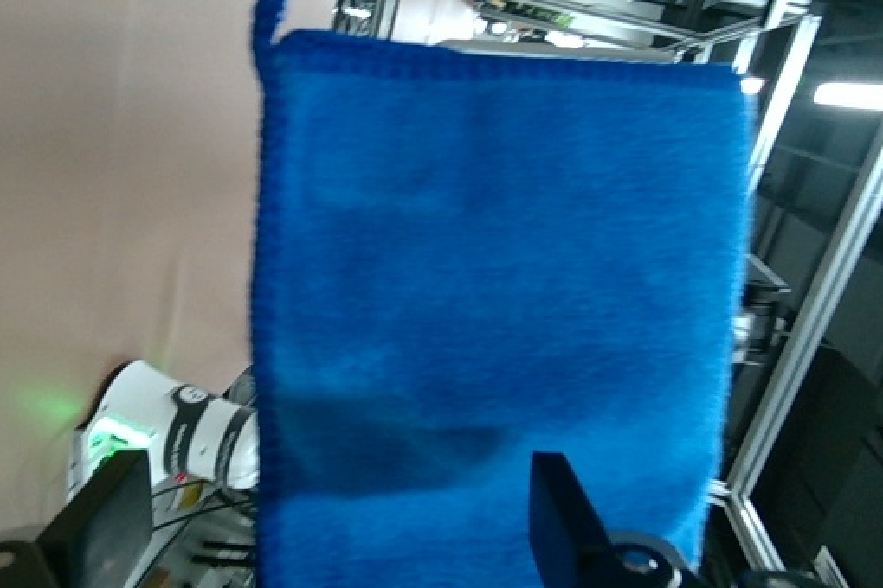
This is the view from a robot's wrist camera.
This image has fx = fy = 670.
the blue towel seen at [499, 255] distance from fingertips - 7cm
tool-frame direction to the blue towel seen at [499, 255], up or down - up
